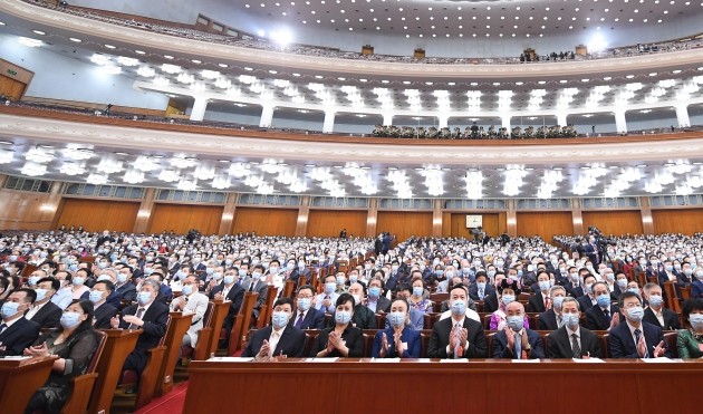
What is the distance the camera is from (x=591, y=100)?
17531mm

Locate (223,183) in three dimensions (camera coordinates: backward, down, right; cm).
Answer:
(-1672, -114, -619)

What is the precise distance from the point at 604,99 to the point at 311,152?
15098 mm

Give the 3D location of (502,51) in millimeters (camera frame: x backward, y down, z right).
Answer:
(-21781, -9792, 9545)

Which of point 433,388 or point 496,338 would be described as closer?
point 433,388

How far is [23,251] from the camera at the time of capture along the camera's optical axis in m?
8.63

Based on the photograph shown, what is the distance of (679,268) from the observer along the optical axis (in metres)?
6.43

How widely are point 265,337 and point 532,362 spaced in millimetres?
1864

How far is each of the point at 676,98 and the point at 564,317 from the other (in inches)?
815

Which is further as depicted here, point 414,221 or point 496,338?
point 414,221

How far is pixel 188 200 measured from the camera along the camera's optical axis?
18.3 metres

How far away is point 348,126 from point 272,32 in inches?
327

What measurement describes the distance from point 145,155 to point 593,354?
14.2m

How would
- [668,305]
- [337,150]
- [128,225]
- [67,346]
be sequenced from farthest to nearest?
1. [128,225]
2. [337,150]
3. [668,305]
4. [67,346]

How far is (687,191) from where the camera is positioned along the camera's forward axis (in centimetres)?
1516

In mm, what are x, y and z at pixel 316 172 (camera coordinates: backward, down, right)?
(-14398, -1444, -1467)

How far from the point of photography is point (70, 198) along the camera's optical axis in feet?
57.1

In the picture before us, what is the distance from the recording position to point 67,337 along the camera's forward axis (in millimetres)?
2469

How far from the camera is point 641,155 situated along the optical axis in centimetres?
1173

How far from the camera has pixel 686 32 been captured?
18.6 metres

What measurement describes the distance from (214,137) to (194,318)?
34.2 feet

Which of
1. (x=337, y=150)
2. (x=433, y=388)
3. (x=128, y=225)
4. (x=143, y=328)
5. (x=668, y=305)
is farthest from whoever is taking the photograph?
(x=128, y=225)

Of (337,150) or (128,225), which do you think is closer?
(337,150)
